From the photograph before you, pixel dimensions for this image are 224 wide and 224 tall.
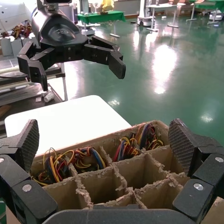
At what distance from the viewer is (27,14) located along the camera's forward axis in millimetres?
521

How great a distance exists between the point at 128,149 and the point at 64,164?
17.9 centimetres

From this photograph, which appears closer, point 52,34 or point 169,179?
point 52,34

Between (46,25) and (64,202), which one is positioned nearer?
(46,25)

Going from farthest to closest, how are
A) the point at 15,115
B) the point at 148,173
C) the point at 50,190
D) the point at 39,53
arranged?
the point at 15,115 > the point at 148,173 > the point at 50,190 > the point at 39,53

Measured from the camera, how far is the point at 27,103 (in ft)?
5.85

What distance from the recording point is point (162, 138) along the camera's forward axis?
2.015 feet

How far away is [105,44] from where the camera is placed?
1.123 feet

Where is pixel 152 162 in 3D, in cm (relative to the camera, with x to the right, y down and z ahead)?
(10.0, 13.0, 53.5)

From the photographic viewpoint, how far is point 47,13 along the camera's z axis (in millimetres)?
344

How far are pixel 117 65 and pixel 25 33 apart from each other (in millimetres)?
1652

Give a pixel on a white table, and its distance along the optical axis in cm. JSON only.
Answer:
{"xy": [68, 121], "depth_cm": 108.3}

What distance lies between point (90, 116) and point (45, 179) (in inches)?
27.35

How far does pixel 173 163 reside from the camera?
1.907 ft

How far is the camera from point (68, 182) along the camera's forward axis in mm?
441

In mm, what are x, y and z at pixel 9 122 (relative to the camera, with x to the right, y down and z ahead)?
(-559, 57, 1052)

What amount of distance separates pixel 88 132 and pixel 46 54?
0.75 meters

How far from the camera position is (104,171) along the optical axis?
0.48 metres
